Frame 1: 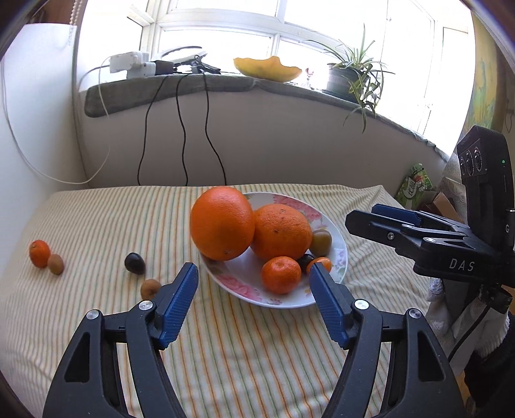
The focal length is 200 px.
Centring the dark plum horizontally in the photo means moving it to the right.
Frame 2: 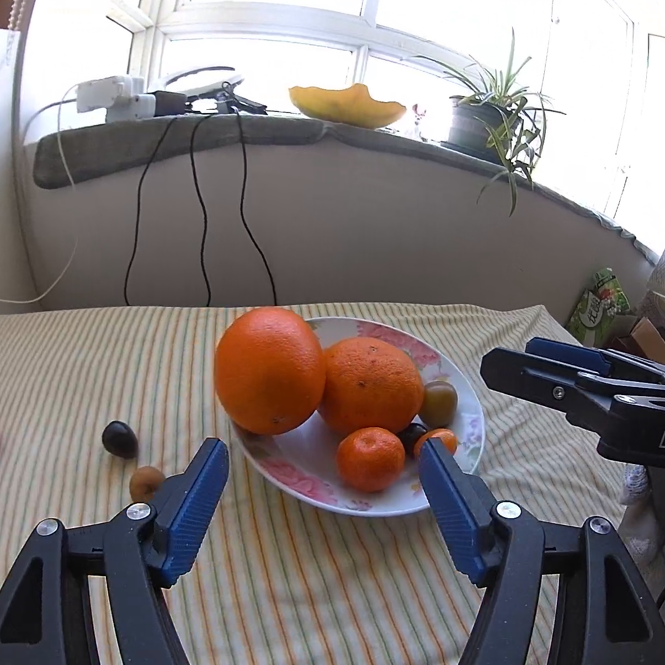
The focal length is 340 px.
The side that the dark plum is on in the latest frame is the left.
